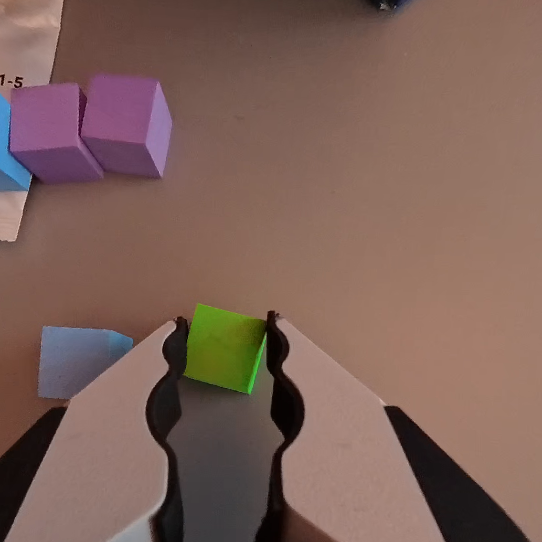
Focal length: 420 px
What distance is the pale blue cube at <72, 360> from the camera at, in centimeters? Looks like 13.6 cm.
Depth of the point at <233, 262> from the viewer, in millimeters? The point at <233, 262> sits about 173 mm away.
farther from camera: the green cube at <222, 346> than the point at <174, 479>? yes
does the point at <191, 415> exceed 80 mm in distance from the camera yes
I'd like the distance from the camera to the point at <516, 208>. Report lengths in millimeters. The depth is 181 mm.
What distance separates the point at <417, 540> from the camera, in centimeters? The point at <417, 540> sits about 6.1 cm away.
